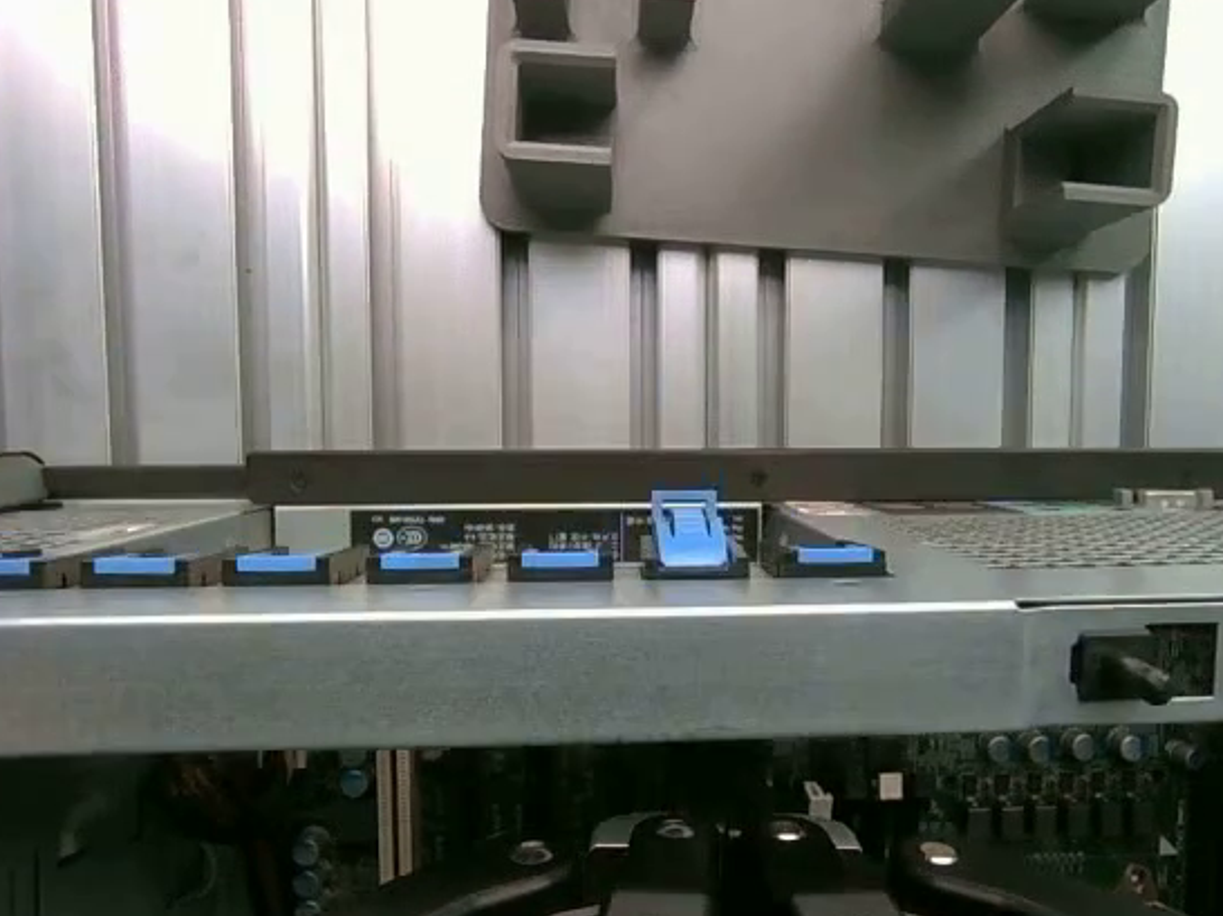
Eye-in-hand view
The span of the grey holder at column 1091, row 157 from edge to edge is 46 millimetres.
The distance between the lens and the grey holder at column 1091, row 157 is 256 millimetres.
